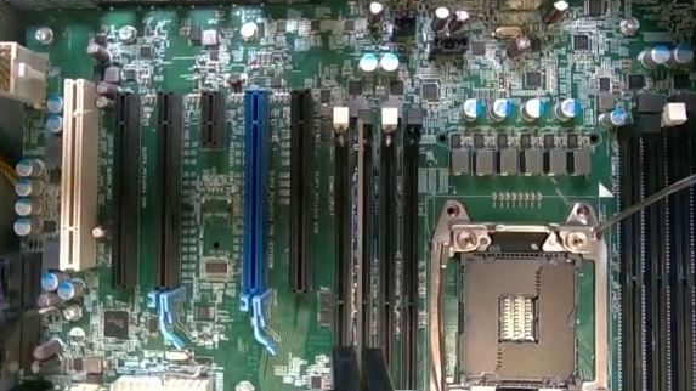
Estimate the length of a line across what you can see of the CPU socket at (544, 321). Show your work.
Actual size: about 7.8 cm
Edge pixels: (428, 319), (607, 323)
Apparent size = sqrt((607 - 428)^2 + (323 - 319)^2) = 179 px
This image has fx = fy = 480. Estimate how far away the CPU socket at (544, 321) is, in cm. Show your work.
Distance = focal length * actual size / apparent size = 480 * 7.8 / 179 = 20.9 cm
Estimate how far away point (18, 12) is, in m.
0.229
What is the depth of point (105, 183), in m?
0.225
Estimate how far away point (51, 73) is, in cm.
22.9
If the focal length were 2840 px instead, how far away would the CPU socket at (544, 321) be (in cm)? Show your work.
Distance = focal length * actual size / apparent size = 2840 * 7.8 / 179 = 123.8 cm
